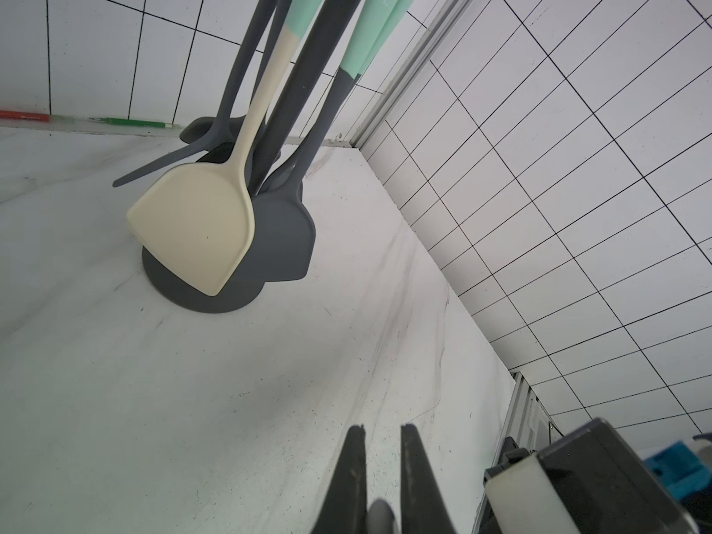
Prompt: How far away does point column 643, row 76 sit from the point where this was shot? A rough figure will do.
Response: approximately 18 in

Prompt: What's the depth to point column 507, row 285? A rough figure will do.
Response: approximately 27 in

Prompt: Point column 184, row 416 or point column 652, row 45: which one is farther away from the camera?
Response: point column 652, row 45

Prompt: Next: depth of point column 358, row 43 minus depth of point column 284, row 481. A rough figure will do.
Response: approximately -5 in

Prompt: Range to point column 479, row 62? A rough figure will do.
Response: approximately 24 in

